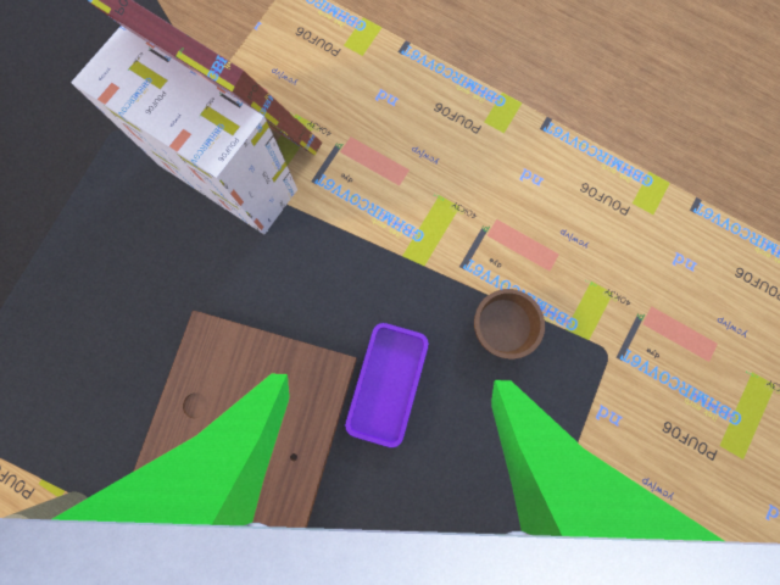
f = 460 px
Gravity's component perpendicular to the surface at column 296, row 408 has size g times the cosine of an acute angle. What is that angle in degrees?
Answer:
0
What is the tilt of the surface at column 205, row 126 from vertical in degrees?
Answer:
90
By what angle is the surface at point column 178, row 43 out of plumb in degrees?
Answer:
74
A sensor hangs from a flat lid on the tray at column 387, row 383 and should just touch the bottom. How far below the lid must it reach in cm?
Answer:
1
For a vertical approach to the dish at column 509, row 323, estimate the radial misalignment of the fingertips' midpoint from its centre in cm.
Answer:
11
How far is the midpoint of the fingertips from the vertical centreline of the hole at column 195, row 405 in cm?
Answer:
16
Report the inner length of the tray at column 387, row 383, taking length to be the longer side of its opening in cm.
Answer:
9
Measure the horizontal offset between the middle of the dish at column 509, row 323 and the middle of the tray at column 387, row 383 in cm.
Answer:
11
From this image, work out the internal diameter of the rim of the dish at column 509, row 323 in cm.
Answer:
5
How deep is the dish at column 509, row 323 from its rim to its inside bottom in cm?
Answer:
2
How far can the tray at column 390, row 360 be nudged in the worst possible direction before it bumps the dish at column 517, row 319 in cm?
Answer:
4
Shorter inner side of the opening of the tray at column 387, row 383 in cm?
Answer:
4
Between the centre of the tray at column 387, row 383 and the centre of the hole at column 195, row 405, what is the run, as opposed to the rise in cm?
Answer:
16
